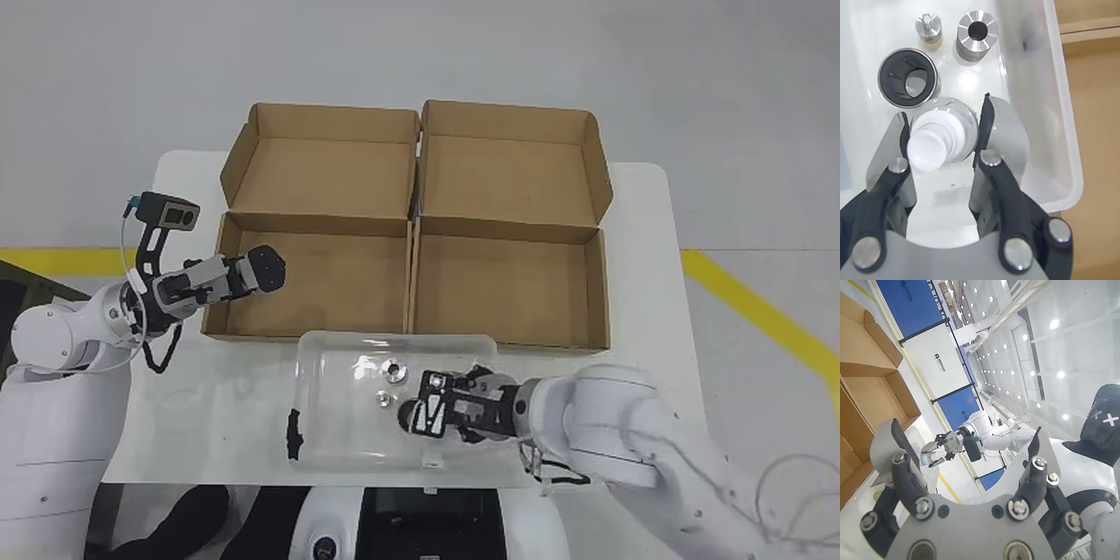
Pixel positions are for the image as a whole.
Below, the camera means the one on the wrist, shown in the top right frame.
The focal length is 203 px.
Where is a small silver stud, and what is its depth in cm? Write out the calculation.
Pixel: (927, 27)
Endpoints: (915, 27), (941, 27)
Span in the image = 941 - 915 = 26 px
Physical span: about 2.4 cm
Distance = focal length * physical span / span in the image = 203 * 2.4 / 26 = 18.7 cm
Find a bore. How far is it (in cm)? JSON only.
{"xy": [976, 37], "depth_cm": 18.7}
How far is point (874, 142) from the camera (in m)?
0.246
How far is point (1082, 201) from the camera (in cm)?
24.3
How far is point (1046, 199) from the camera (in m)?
0.150
